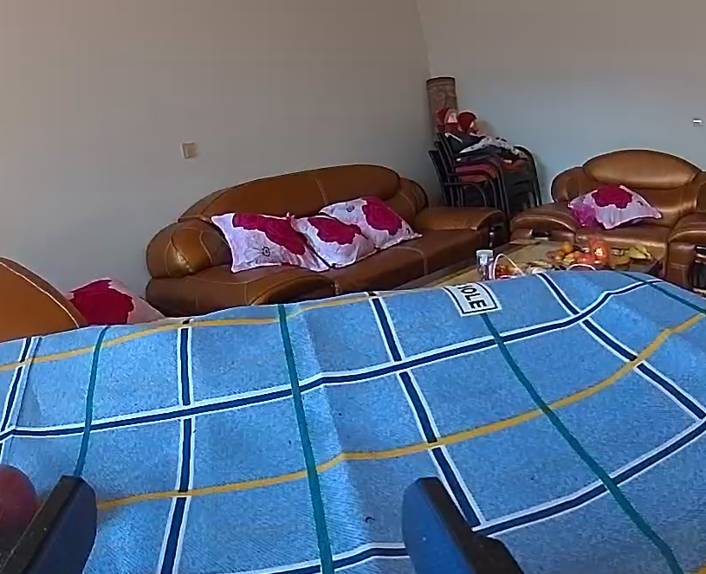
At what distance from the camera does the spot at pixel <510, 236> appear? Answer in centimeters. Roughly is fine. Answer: That's 349 centimeters.
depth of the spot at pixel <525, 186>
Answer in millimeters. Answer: 3910 millimeters or so.
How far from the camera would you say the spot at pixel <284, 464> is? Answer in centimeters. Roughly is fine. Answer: Close to 31 centimeters.
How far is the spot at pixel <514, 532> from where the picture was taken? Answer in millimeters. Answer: The depth is 231 millimeters.
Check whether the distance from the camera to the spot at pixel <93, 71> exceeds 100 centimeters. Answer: yes
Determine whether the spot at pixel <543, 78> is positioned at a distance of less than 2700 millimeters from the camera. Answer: no
